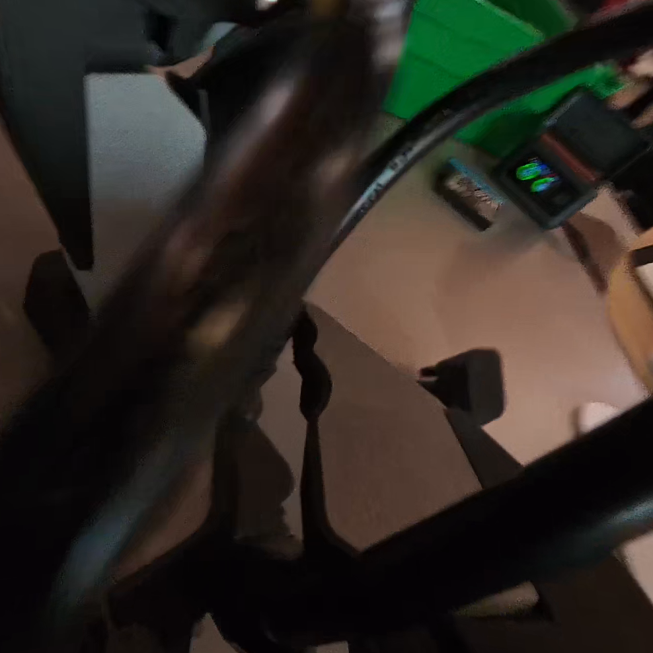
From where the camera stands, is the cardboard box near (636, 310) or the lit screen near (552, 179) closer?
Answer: The cardboard box is nearer.
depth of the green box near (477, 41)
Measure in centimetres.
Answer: 41.6 centimeters or so.
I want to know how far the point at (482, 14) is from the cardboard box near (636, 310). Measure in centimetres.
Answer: Just about 24.3 centimeters.
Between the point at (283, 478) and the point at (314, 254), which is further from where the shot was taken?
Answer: The point at (283, 478).
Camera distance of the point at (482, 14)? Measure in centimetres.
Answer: 39.5 centimeters or so.
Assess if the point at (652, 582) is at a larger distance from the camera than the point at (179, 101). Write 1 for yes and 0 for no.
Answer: 1
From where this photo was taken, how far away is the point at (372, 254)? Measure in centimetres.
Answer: 33.3 centimeters from the camera.
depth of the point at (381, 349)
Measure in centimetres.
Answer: Maybe 28.7 centimeters.
